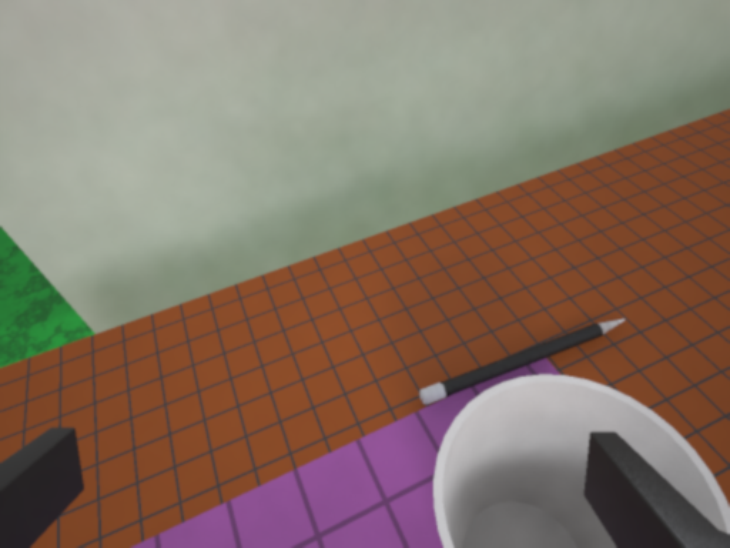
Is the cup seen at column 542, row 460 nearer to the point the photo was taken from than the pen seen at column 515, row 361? Yep.
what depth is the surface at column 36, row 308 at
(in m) Roughly 1.634 m.
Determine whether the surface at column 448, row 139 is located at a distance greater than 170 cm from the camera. Nope.
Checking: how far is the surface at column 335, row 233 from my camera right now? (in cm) Looks like 74.4 cm.
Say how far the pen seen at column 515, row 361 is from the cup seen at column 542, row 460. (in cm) 8.6 cm
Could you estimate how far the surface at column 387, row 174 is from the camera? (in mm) Around 704 mm.
